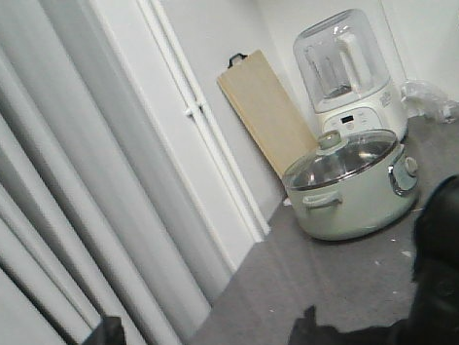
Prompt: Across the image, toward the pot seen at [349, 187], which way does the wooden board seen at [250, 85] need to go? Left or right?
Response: Right.

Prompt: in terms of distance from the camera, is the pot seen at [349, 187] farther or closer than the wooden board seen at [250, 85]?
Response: Closer.

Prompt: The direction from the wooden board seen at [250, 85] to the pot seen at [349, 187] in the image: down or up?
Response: Down.

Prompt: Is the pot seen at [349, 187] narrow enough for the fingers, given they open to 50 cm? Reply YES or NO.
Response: YES.

